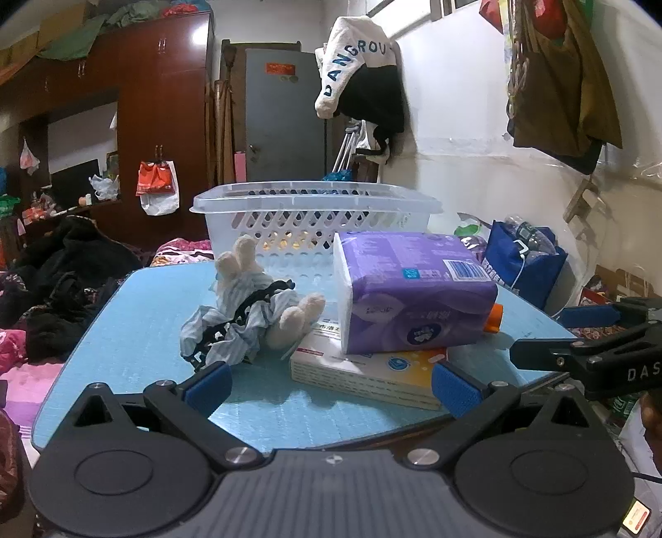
the spot at (284, 424) depth estimate	202 mm.
the light blue table at (124, 331) or the spot at (310, 41) nearer camera	The light blue table at (124, 331).
camera depth of the white wall at (476, 124)	926 mm.
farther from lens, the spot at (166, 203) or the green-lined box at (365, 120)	Not found.
